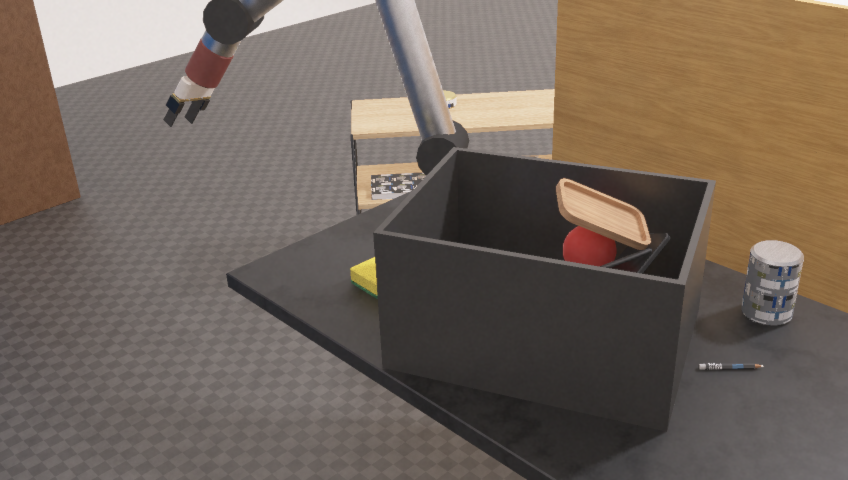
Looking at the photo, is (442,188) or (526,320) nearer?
(526,320)

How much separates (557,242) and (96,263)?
2.535m

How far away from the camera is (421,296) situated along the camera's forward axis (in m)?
1.207

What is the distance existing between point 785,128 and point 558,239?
1.840ft

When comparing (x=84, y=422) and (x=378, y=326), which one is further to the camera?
(x=84, y=422)

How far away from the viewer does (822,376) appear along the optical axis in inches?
48.97

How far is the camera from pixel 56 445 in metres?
2.575

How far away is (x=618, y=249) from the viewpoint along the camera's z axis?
1.392 m

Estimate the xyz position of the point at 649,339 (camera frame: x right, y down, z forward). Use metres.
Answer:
(0.275, 0.121, 1.102)

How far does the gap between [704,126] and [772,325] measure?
0.573 metres

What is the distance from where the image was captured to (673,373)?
1.112 meters

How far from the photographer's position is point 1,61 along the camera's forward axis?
3.581 metres

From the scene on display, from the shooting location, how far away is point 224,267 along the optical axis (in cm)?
342.8

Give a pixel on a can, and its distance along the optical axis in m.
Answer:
[772,282], 1.314 m

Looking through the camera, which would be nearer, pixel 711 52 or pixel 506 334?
pixel 506 334

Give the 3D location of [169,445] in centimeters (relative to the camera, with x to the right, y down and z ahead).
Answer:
(-72.0, 58.1, 255.9)

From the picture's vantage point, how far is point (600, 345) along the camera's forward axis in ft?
3.720

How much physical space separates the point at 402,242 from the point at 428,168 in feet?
1.519
